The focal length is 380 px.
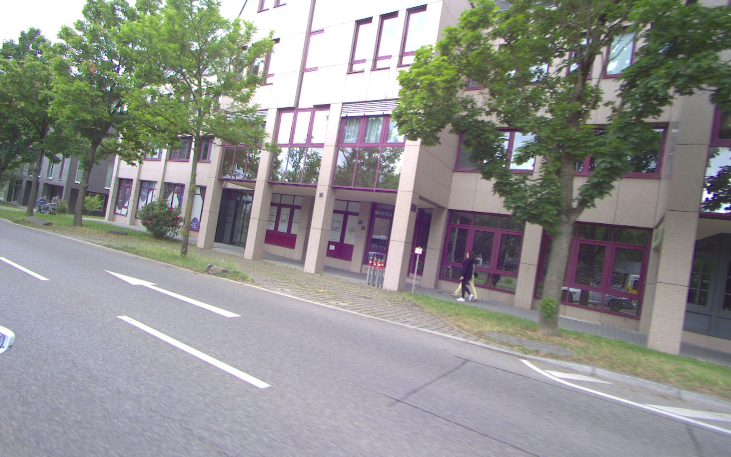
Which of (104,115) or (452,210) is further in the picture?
(104,115)

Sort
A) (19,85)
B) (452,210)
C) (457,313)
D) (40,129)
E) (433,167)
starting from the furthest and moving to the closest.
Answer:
(40,129)
(19,85)
(452,210)
(433,167)
(457,313)

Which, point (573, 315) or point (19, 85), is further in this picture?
point (19, 85)

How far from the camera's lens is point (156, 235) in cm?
1967

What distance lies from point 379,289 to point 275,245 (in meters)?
10.7

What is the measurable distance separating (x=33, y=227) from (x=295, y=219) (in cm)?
1190

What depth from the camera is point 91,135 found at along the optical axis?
19716 mm

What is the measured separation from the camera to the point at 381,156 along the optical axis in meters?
13.9

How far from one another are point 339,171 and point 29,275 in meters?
10.00

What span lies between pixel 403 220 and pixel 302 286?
4346 mm

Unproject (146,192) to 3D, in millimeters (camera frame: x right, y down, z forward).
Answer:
(-17475, -3525, 29763)

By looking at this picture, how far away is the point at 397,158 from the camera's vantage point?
44.4ft

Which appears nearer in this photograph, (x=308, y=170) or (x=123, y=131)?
(x=308, y=170)

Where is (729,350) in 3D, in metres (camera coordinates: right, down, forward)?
(9.99, 2.97, 10.35)

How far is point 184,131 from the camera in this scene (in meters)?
13.1

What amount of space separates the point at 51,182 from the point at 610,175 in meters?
50.6

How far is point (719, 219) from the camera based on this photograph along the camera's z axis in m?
9.31

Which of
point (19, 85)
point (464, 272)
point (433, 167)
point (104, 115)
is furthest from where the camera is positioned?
point (19, 85)

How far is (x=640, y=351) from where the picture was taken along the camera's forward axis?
7566mm

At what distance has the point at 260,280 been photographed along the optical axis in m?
10.8

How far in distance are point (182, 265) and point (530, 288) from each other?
11660mm

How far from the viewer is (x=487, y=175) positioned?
29.3 feet

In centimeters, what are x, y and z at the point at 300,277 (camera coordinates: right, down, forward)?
(-228, 127, 1289)
